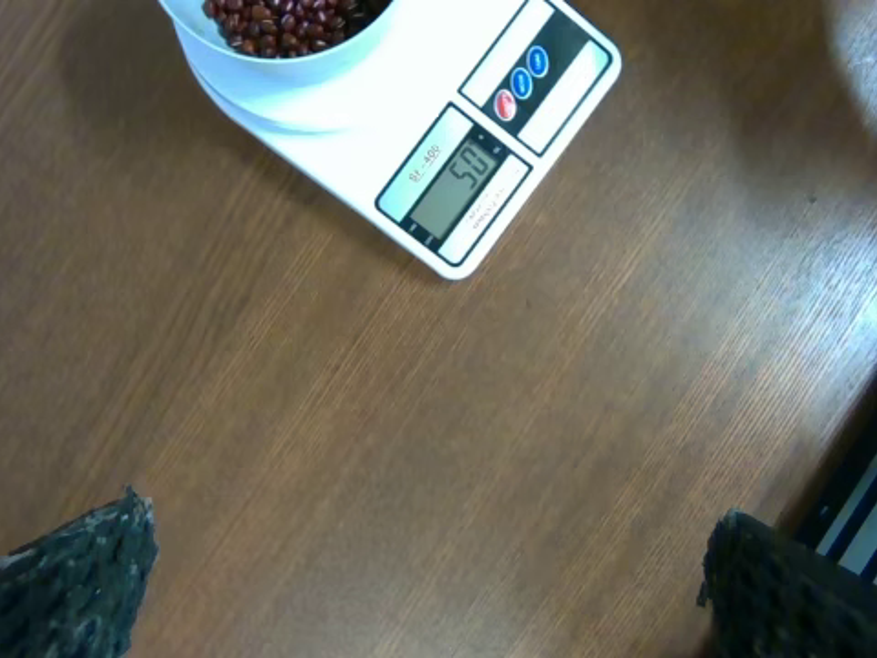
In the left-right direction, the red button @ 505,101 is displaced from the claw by 34 millimetres right.
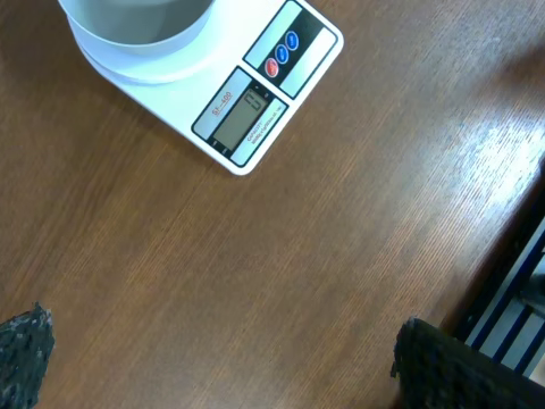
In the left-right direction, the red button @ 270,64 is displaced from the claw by 34 millimetres right.
